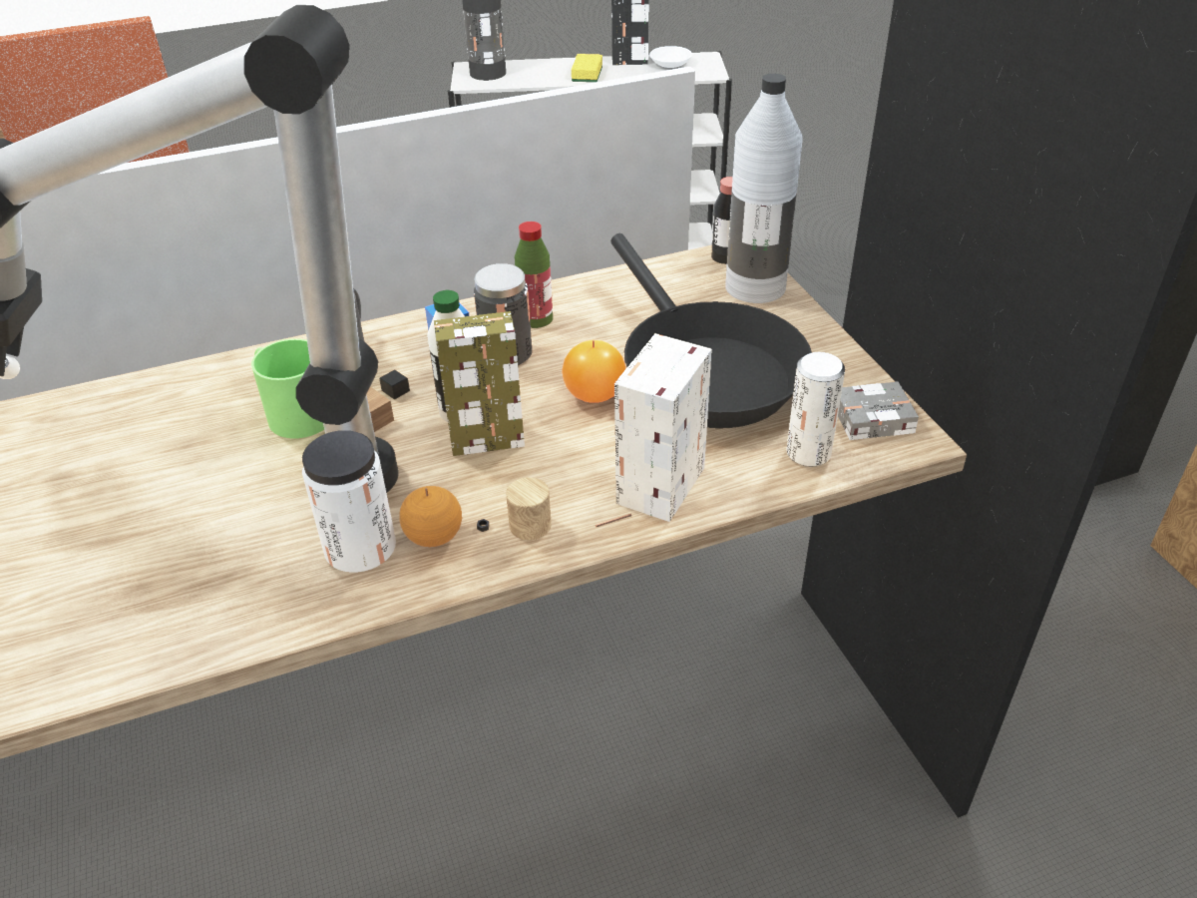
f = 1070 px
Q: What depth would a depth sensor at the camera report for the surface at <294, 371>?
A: Roughly 1.35 m from the viewpoint.
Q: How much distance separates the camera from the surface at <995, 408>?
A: It's 1.53 m away.
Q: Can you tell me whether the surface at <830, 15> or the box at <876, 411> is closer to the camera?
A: I'd say the box at <876, 411>.
